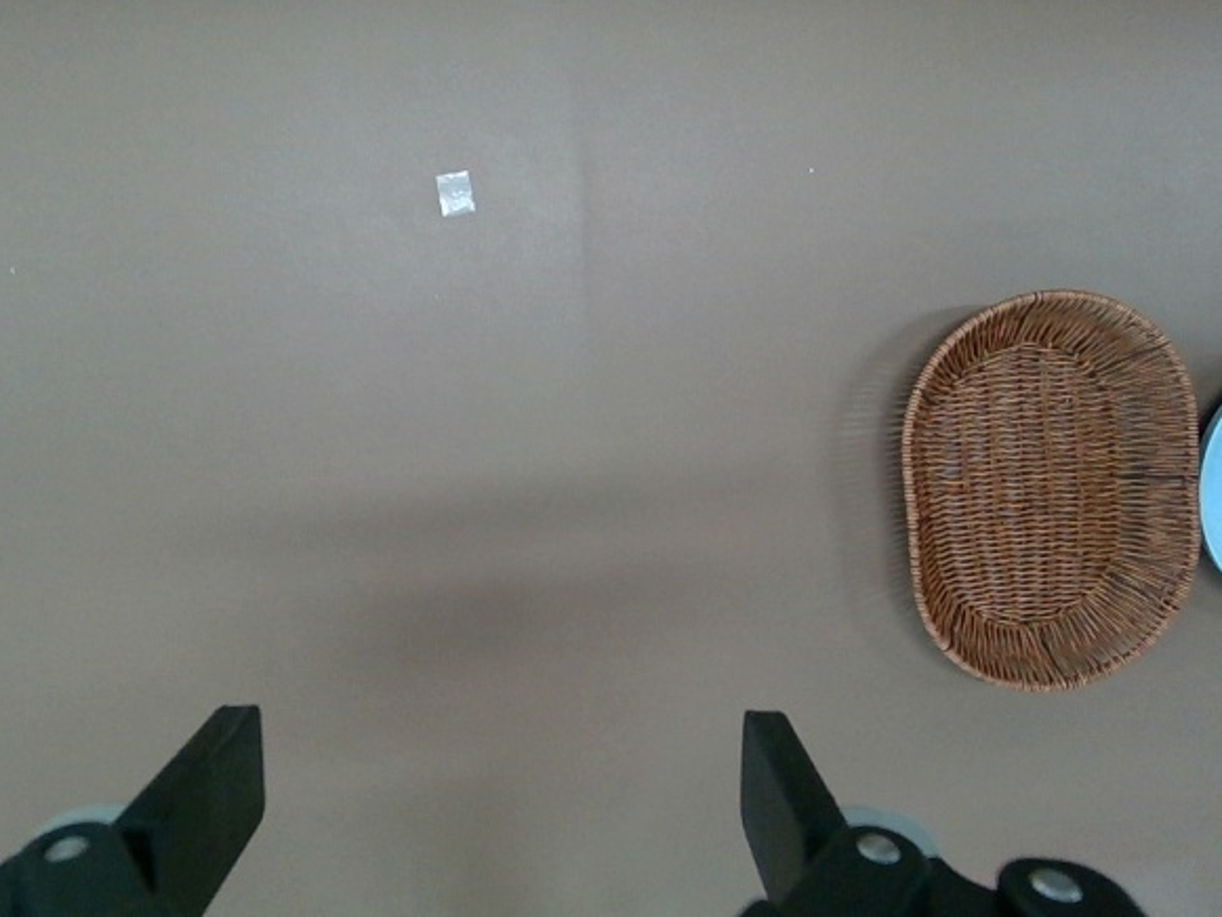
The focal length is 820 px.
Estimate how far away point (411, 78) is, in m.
0.575
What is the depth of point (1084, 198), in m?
0.613
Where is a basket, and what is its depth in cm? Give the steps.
Pixel: (1050, 421)
Endpoints: (1050, 293), (1050, 688)
Size in the image = 688 - 293 = 395 px
Actual size: about 29.3 cm
Depth = focal length * actual size / size in the image = 820 * 29.3 / 395 = 60.8 cm
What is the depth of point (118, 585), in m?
0.604
